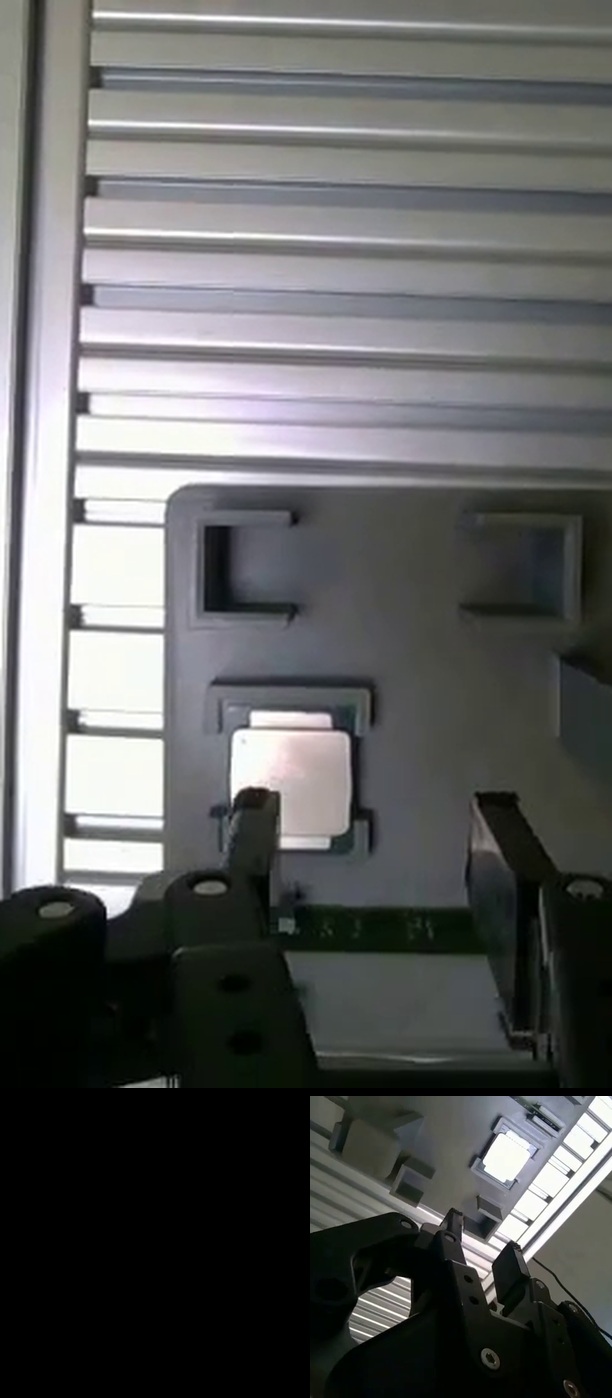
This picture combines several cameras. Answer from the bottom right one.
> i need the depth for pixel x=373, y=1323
About 45.0 cm
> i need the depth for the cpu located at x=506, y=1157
About 27.1 cm
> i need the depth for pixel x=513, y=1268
About 13.1 cm
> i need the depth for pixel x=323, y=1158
About 29.9 cm
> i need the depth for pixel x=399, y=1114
About 26.7 cm
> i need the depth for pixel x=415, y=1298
About 9.8 cm
